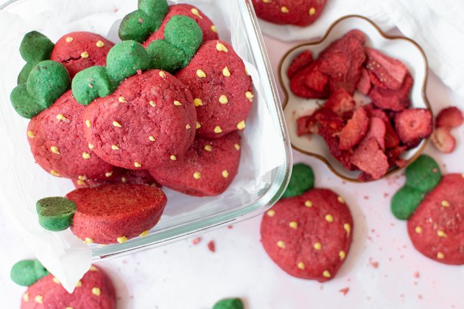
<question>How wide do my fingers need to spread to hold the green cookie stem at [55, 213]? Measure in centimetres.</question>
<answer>1.8</answer>
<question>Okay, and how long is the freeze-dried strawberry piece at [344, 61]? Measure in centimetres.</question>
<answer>3.9</answer>
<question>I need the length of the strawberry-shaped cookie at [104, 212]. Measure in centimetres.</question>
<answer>6.3</answer>
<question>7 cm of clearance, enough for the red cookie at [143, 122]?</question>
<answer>Yes.</answer>
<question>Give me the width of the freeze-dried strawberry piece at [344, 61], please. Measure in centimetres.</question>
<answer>2.6</answer>
